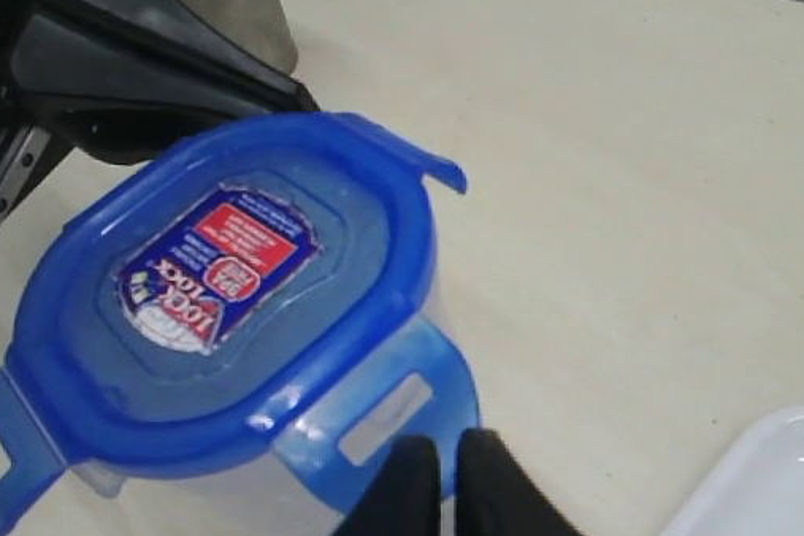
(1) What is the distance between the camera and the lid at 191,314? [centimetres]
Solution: 15.5
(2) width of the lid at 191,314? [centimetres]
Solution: 9.4
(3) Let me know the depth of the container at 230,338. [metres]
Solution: 0.149
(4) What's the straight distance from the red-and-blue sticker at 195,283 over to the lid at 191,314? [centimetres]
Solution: 0.8
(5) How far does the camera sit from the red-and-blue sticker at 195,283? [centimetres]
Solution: 15.9
